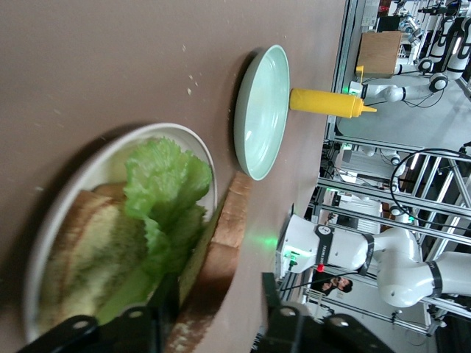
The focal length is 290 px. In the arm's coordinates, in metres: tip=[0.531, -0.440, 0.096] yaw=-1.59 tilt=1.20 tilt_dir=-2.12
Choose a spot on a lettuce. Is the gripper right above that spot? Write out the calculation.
Lettuce: at (165, 191)
Going straight down, the gripper lands at: (114, 247)
Gap right in the image ≈ 0.040 m
Gap up in the image ≈ 0.025 m
Image right, in the arm's axes = (cos(yaw), sin(yaw)) = (cos(-1.59), sin(-1.59)) = (-0.019, -1.000)
Image up, in the arm's axes = (-sin(yaw), cos(yaw)) = (1.000, -0.019)
Move = gap right × image right + gap up × image up = 0.040 × (-0.019, -1.000) + 0.025 × (1.000, -0.019) = (0.024, -0.040) m
Goal = tip + move = (0.531, -0.440) + (0.024, -0.040) = (0.555, -0.480) m
Length of the move = √(0.024² + (-0.040)²) = 0.047 m
Lined up (within 0.02 m)? 0.047 ≥ 0.02, so no
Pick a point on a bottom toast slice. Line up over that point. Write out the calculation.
Bottom toast slice: at (88, 251)
Going straight down, the gripper lands at: (114, 247)
Gap right in the image ≈ -0.016 m
Gap up in the image ≈ 0.011 m
Image right, in the arm's axes = (cos(yaw), sin(yaw)) = (cos(-1.59), sin(-1.59)) = (-0.019, -1.000)
Image up, in the arm's axes = (-sin(yaw), cos(yaw)) = (1.000, -0.019)
Move = gap right × image right + gap up × image up = -0.016 × (-0.019, -1.000) + 0.011 × (1.000, -0.019) = (0.011, 0.016) m
Goal = tip + move = (0.531, -0.440) + (0.011, 0.016) = (0.542, -0.424) m
Length of the move = √(0.011² + 0.016²) = 0.019 m
Lined up already (within 0.02 m)? 0.019 < 0.02, so yes
